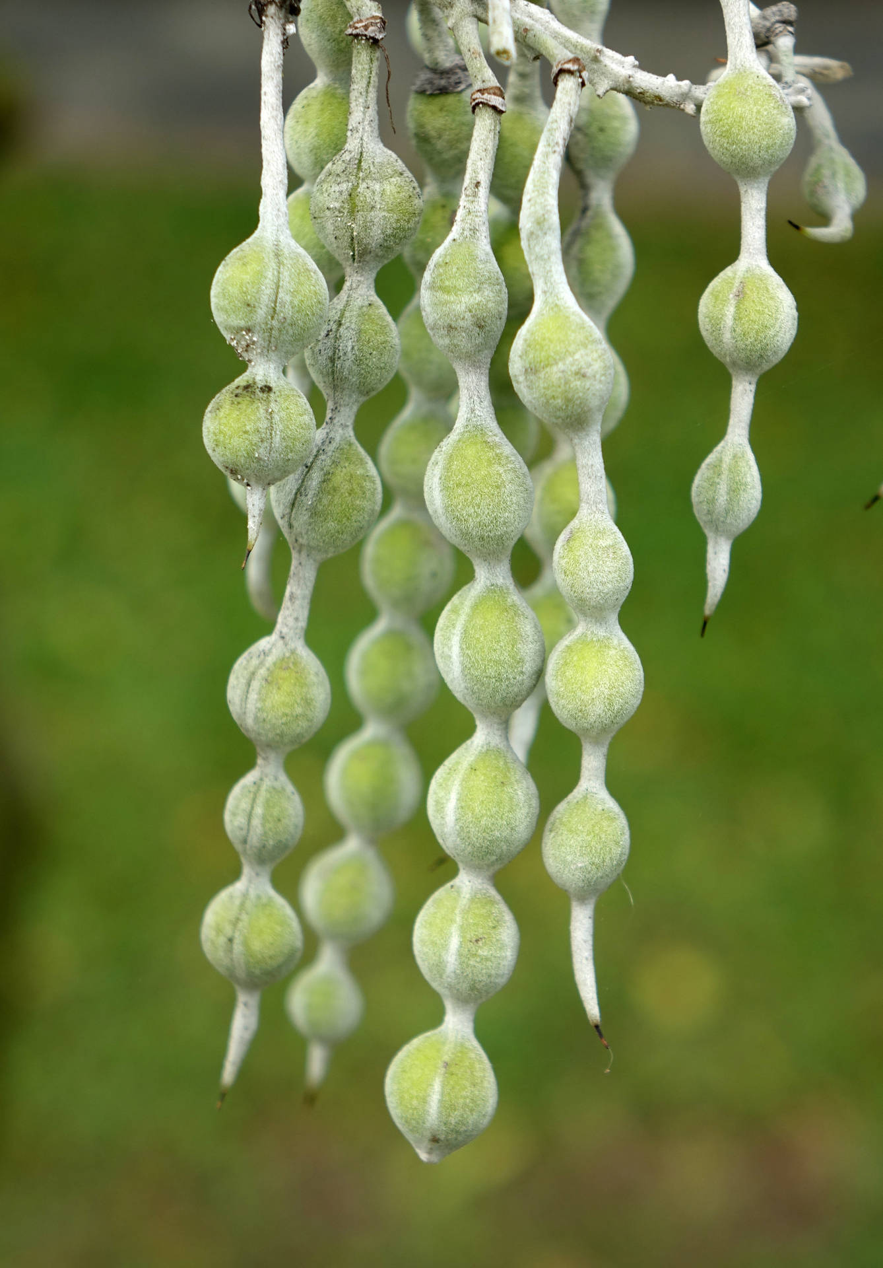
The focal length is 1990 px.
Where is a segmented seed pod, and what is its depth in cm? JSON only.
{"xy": [475, 676], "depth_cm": 19.5}
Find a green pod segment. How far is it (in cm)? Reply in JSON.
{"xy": [561, 365], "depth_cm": 17.9}
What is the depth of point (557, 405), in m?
0.18
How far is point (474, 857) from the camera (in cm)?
19.8
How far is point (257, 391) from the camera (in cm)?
18.5
